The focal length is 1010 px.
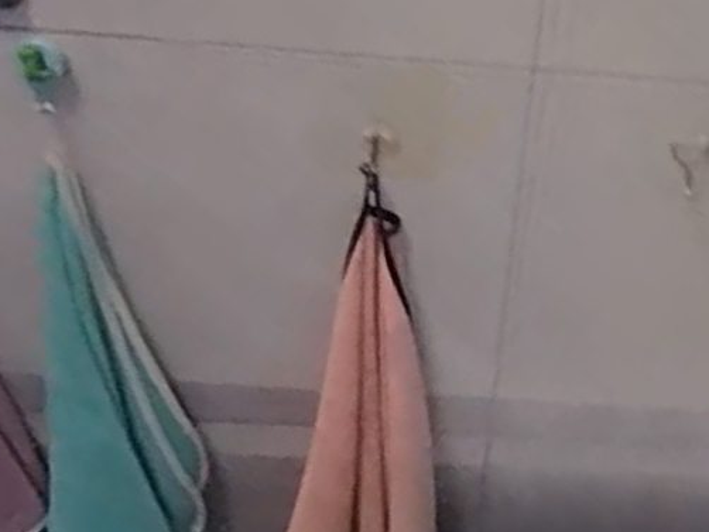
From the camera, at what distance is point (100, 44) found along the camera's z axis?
25.77 inches

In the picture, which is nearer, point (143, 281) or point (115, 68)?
point (115, 68)

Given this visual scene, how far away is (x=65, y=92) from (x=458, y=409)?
0.381 metres

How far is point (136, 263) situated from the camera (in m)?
0.780

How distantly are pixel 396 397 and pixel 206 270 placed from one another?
0.174m

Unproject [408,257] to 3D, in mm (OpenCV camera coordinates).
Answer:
(39, -6, 714)

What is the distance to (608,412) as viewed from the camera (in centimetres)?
79.9

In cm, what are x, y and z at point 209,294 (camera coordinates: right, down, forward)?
(-10.8, 2.1, 81.1)

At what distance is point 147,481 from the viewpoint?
2.590ft

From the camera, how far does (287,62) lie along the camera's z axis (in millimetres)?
727

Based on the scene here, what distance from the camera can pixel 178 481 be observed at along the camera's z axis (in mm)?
811

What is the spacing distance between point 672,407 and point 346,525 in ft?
0.905

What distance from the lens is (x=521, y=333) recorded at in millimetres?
761

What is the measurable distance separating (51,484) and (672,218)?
515mm

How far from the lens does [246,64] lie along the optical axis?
71.7 cm

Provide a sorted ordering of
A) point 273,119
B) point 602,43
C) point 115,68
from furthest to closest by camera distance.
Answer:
point 273,119
point 115,68
point 602,43

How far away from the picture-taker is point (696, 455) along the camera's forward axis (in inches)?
31.89

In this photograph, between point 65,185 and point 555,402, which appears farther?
point 555,402

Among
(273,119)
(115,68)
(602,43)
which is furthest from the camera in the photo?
(273,119)

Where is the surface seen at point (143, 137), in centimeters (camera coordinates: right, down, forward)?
(-14.1, -8.9, 71.9)

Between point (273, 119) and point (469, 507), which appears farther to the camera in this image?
point (469, 507)

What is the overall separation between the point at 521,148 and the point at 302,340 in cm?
28.3

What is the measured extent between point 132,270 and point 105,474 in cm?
14.9
